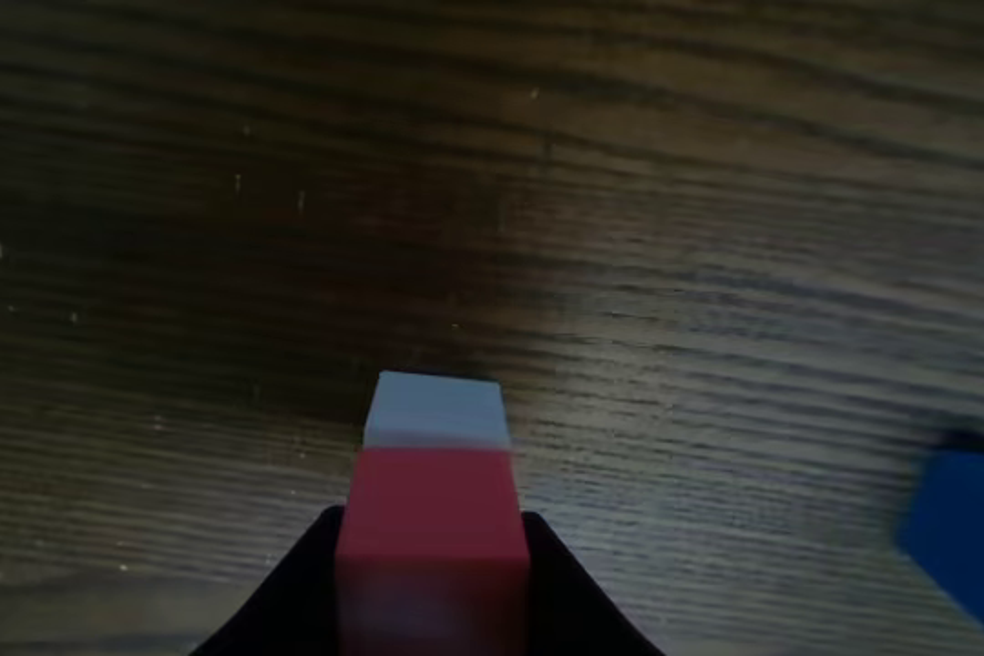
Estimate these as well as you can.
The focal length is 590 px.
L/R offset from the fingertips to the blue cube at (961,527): Right 109 mm.
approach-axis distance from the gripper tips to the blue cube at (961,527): 26 mm.
